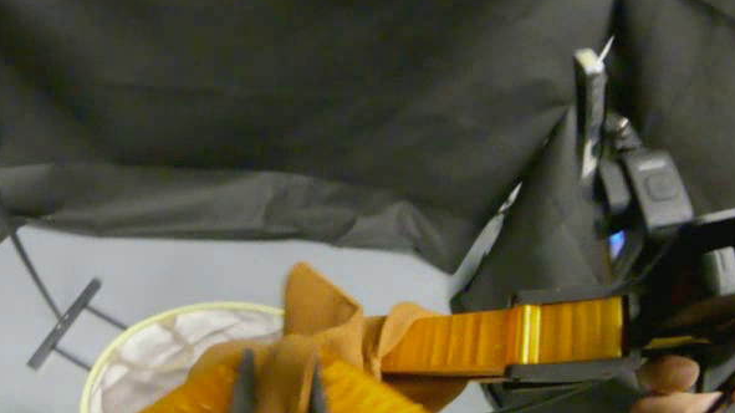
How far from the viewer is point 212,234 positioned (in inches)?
41.22

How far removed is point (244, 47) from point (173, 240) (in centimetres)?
68.8

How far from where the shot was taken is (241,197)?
39.26 inches

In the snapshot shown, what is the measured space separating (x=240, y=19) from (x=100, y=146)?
46.8cm

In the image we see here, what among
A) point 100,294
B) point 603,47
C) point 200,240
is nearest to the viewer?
point 603,47

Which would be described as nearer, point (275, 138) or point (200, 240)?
point (275, 138)

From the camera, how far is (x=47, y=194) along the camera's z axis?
31.78 inches

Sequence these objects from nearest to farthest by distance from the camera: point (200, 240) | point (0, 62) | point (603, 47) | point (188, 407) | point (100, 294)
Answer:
point (188, 407) → point (0, 62) → point (603, 47) → point (100, 294) → point (200, 240)

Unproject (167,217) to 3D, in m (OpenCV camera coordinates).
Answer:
(-0.535, 0.038, 0.974)

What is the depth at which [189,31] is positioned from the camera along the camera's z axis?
581 millimetres

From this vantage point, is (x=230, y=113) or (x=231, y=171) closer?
(x=230, y=113)

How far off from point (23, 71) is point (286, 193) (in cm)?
71.5

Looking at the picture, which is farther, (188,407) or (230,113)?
(230,113)

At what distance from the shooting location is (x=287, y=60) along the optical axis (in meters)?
0.684

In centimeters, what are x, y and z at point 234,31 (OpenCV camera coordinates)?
(-22.2, -34.9, 60.6)

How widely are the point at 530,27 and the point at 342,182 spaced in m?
0.597

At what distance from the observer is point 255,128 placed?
80.2 cm

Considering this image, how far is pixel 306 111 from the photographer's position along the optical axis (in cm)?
79.2

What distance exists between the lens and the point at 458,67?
0.720 meters

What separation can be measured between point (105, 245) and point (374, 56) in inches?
36.57

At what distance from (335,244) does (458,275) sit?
16.13 inches

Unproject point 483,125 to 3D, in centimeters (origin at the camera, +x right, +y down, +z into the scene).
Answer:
(25.3, -19.1, 81.3)

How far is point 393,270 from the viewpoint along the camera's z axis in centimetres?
116.6
